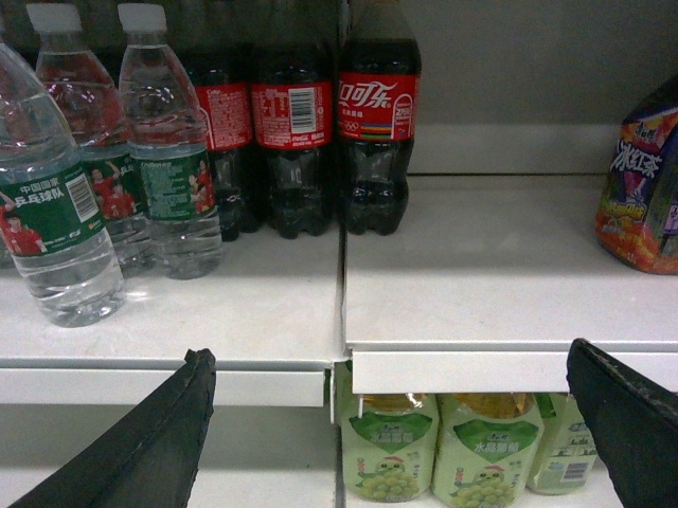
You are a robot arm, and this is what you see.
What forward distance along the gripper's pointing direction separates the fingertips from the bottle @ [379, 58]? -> Roughly 0.334 metres.
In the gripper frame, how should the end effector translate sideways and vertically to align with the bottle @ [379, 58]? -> Right by 0.017 metres and up by 0.041 metres.
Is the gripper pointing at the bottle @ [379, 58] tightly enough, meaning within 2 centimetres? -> No.
